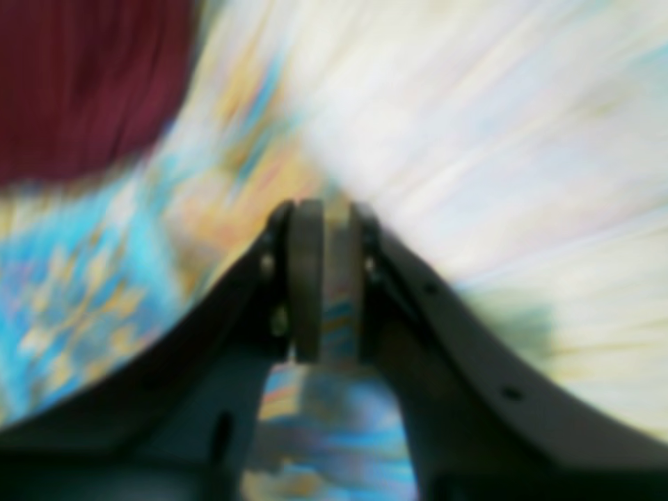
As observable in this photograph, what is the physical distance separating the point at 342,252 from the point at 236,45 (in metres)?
0.09

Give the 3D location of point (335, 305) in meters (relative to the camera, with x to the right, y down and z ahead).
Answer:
(0.001, 0.019, 0.128)

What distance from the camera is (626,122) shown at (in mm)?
122

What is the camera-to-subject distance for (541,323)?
0.411 feet

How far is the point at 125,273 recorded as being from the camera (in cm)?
14.8

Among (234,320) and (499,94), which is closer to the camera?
(234,320)

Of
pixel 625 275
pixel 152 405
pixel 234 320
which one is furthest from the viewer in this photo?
pixel 625 275

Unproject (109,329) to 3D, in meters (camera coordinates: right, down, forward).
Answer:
(-0.089, 0.031, 0.150)

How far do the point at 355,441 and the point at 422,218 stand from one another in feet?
0.27

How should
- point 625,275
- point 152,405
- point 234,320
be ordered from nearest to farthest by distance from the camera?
point 152,405 < point 234,320 < point 625,275

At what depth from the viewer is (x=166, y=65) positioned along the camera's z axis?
0.463 feet

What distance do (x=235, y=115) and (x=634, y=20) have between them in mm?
136

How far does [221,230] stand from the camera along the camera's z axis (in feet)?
0.47

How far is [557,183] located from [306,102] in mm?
89

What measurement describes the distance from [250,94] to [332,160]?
0.131ft

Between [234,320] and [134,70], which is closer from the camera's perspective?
[234,320]

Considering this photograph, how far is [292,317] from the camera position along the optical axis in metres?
0.10

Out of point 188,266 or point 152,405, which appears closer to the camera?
point 152,405

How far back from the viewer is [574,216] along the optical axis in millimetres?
124

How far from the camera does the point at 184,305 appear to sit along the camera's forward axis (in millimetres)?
145

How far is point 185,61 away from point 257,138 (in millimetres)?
40

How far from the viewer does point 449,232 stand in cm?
13.0

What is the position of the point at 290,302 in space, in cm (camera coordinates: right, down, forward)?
(-1.1, 1.3, 9.6)
